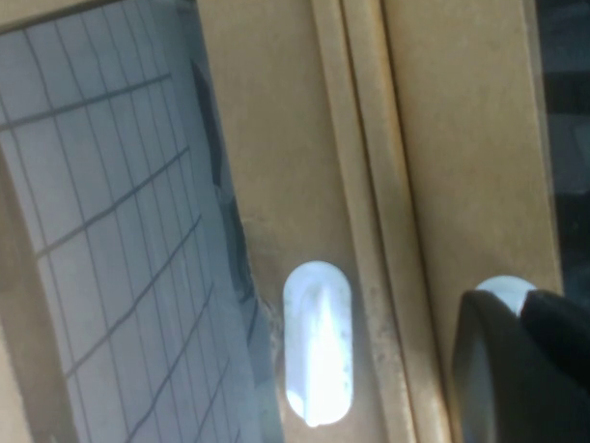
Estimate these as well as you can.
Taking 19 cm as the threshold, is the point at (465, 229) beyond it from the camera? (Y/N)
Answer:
N
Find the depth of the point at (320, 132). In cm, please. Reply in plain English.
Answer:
About 12.9 cm from the camera.
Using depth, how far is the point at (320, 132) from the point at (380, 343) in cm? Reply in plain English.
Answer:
Straight line: 5.0 cm.
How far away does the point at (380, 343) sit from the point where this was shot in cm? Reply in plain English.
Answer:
Maybe 13.6 cm.
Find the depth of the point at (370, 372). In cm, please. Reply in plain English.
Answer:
Around 13.9 cm.
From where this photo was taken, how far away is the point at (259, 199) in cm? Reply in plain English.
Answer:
It's about 13.7 cm away.
